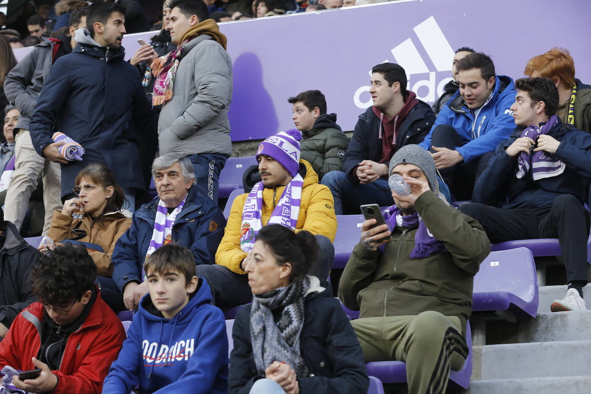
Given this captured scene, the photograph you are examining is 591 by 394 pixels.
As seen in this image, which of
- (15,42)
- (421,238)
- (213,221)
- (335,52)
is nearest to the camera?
(421,238)

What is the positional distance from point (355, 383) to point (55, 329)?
1.99 metres

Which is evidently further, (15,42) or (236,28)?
(15,42)

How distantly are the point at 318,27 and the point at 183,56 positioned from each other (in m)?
2.12

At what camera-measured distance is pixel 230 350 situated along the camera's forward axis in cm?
697

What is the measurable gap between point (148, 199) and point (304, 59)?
204 cm

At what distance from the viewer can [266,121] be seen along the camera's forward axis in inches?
511

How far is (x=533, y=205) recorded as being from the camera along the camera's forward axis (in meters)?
9.05

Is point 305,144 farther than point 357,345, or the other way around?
point 305,144

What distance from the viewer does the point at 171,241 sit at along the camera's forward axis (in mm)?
8625

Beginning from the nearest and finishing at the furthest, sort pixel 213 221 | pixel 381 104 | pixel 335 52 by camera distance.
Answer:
pixel 213 221 → pixel 381 104 → pixel 335 52

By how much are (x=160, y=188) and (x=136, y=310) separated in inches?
33.8

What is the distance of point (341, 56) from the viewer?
1274 centimetres

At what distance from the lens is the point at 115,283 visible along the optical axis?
8516mm

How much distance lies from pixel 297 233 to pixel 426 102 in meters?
6.11

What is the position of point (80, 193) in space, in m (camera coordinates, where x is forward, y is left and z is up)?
(9.45, 1.23, 0.02)

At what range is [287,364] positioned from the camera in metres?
5.68

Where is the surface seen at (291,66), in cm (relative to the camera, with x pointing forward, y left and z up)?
(1301, 3, 104)

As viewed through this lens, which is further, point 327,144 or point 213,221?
point 327,144

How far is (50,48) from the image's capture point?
1245 centimetres

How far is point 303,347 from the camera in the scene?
19.1ft

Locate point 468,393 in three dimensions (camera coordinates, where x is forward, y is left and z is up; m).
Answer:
(6.48, -0.68, -0.77)

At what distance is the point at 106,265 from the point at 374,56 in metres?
4.23
